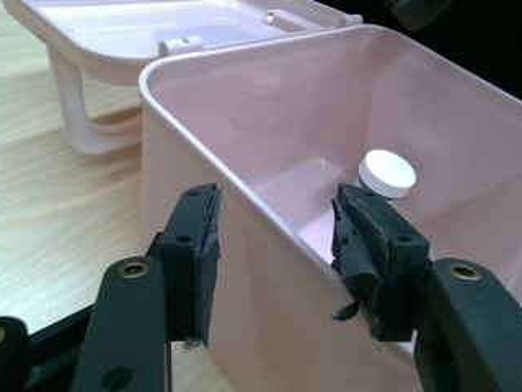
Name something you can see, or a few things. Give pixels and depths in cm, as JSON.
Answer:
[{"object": "bottle cap", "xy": [387, 173], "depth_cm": 26.4}]

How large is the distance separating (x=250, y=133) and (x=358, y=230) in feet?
0.53

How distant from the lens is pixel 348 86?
290 millimetres

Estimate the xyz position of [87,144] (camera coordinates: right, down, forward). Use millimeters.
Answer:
(-126, -37, 250)

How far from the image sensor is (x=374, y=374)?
8.9cm

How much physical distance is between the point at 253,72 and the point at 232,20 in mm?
148

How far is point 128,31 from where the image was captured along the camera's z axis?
261mm

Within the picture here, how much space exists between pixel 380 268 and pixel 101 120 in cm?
28.6

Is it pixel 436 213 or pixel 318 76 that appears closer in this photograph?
pixel 318 76

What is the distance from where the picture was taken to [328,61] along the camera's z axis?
0.25 m

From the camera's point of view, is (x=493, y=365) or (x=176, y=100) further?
(x=176, y=100)

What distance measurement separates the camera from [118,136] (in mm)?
273

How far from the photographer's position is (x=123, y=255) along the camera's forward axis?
8.67 inches

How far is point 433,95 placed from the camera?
0.856 feet

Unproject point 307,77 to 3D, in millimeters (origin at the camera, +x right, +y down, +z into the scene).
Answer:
(32, -83, 248)

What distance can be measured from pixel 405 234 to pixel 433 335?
20 mm

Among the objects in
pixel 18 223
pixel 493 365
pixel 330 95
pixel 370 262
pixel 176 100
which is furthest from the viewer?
pixel 330 95

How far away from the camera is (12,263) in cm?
19.7
